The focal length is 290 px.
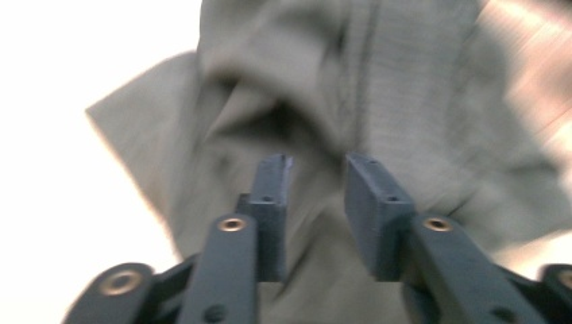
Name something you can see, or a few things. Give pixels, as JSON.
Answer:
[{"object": "fabric", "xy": [378, 101]}]

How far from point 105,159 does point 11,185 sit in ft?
0.167

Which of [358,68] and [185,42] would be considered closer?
[358,68]

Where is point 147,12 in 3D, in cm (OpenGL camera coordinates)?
(-14.1, 15.1, -29.4)

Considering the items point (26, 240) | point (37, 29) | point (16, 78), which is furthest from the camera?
point (37, 29)

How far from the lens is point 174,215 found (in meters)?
0.162

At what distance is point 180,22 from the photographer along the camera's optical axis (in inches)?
11.42

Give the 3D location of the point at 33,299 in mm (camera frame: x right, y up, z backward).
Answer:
(-122, -66, -140)

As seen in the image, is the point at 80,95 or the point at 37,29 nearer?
the point at 80,95

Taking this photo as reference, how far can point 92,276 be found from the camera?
149 millimetres

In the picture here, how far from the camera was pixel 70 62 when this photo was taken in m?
0.240

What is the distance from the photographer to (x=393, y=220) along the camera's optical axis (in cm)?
7.4

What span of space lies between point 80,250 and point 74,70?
0.157m

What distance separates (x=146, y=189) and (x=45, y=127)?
0.094 meters

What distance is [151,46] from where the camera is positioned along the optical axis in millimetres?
263

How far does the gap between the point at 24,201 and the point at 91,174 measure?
0.116 ft

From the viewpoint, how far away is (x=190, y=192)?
0.167 meters

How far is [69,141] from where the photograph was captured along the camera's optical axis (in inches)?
7.66
